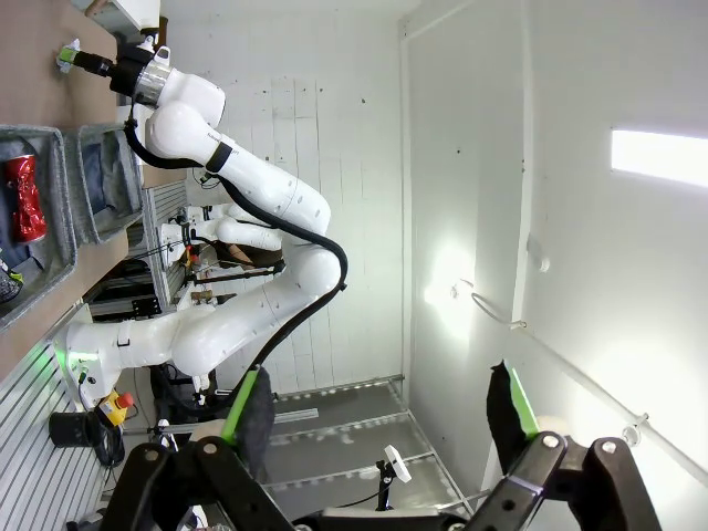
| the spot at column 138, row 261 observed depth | 2.05 m |
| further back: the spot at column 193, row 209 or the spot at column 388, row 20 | The spot at column 388, row 20 |
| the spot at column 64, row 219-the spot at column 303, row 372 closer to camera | The spot at column 64, row 219 |
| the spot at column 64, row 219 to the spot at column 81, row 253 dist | 0.21 m |
